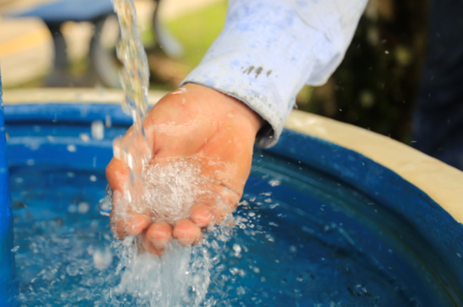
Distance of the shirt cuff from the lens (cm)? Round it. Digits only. 61
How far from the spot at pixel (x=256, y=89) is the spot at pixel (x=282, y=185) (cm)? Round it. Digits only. 13
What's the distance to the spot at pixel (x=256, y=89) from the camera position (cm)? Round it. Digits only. 61
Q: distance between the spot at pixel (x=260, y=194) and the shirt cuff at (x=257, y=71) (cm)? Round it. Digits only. 14
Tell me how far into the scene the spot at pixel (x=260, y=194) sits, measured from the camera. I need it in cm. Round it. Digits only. 70
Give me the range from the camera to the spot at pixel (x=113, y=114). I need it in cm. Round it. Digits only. 78
